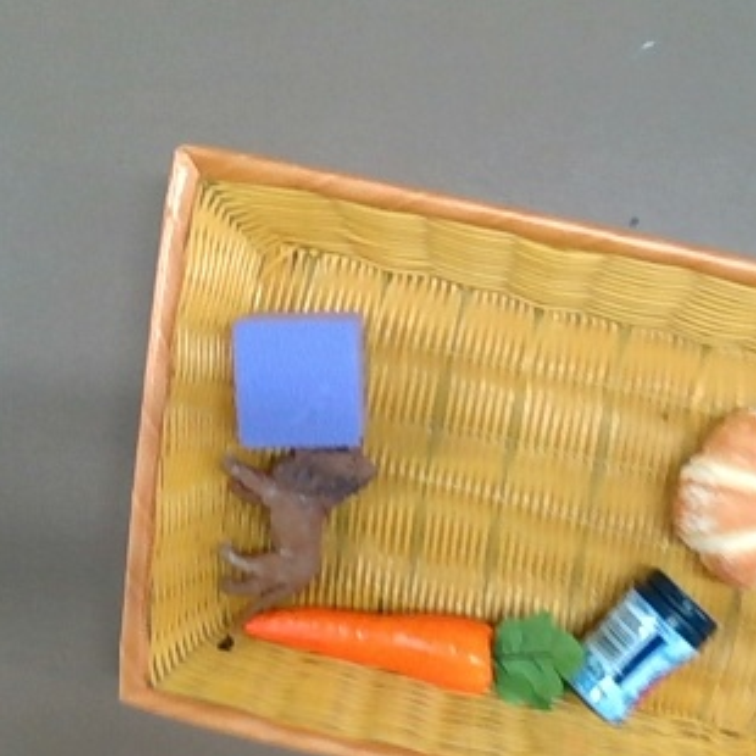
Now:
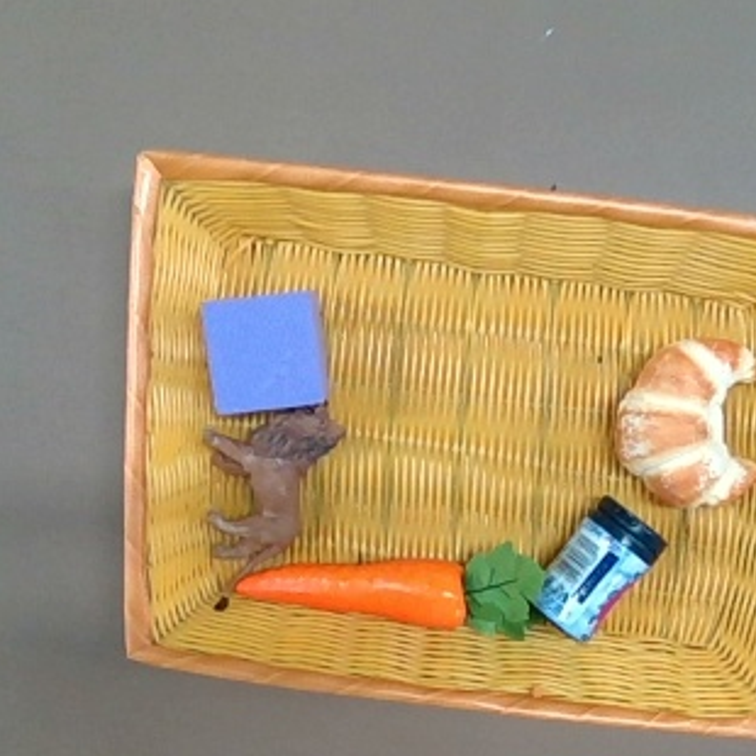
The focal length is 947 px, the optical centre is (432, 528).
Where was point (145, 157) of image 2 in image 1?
[183, 152]
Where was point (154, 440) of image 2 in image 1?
[168, 465]
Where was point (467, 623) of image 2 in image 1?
[491, 689]
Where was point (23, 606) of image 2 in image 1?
[10, 620]
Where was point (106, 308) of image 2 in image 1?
[125, 306]
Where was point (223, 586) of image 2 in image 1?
[229, 622]
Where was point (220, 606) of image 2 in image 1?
[225, 644]
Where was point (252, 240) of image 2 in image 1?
[294, 249]
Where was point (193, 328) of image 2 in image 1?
[221, 343]
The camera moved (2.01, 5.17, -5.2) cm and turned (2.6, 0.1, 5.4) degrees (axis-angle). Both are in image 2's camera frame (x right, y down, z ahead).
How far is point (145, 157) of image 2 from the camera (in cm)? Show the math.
Same point in image 1: (183, 152)
Lens distortion: small
Without the rotation = (183, 152) rotated by (-2.6, -0.1, -5.4) degrees = (154, 225)
Parallax in y = 225 - 157 = 68 px
Pixels from centre = 225 - 528 = -303 px
Depth = (focal length * move down - pixels from centre * move ahead) / parallax = (947 * 5.17 - (-303) * (-5.2)) / 68 = (4895.99 - 1575.6) / 68 = 3320.39 / 68 = 48.8 cm
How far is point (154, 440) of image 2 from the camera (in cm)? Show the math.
Same point in image 1: (168, 465)
Lens distortion: small
Without the rotation = (168, 465) rotated by (-2.6, -0.1, -5.4) degrees = (164, 533)
Parallax in y = 533 - 440 = 93 px
Pixels from centre = 533 - 528 = 5 px
Depth = (focal length * move down - pixels from centre * move ahead) / parallax = (947 * 5.17 - 5 * (-5.2)) / 93 = (4895.99 - (-26)) / 93 = 4921.99 / 93 = 52.9 cm
